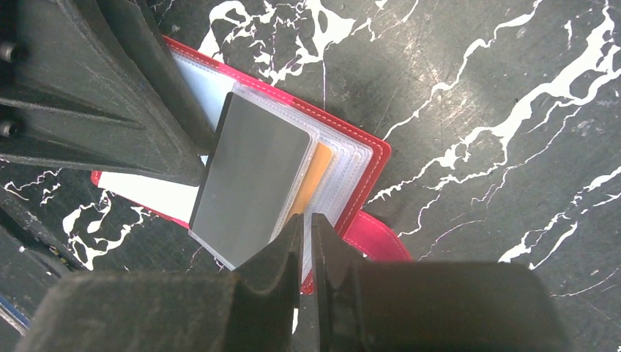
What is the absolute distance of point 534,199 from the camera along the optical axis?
0.530 ft

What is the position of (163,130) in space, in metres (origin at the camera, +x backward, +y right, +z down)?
(-0.131, -0.061, -0.020)

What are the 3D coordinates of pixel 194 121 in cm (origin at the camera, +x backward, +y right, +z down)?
(-16.3, -6.0, -3.0)

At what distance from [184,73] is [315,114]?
0.239 feet

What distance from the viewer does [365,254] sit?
0.18m

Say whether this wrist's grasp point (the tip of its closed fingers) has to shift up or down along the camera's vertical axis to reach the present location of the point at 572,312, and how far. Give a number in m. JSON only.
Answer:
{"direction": "down", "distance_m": 0.056}

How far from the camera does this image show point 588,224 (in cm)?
16.0

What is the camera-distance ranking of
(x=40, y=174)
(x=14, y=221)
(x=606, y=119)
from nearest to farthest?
(x=606, y=119) < (x=40, y=174) < (x=14, y=221)

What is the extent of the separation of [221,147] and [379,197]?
0.09 meters

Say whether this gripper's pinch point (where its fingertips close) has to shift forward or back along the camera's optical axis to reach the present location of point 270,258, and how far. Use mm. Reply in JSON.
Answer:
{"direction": "back", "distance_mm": 60}

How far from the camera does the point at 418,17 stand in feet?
0.48

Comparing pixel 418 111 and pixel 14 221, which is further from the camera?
pixel 14 221

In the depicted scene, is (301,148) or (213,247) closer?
(301,148)

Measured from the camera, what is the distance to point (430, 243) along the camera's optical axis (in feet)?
0.59

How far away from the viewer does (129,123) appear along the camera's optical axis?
0.13 meters

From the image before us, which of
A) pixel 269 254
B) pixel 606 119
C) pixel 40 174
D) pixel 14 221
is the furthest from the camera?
pixel 14 221

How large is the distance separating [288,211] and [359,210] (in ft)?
0.14

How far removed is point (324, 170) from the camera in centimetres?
15.1

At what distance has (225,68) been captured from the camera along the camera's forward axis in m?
0.17

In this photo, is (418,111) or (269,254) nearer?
(269,254)

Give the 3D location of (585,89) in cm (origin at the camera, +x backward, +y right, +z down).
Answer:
(-14.3, 12.5, -4.1)

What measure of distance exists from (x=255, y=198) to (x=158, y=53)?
82 millimetres

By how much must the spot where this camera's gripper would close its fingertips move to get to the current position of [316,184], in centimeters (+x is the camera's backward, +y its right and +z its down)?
(-0.4, 0.5, -1.7)

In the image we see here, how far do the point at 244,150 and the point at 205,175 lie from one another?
30 millimetres

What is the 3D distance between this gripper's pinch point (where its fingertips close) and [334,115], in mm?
57

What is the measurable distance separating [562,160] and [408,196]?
74 millimetres

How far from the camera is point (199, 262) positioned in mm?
214
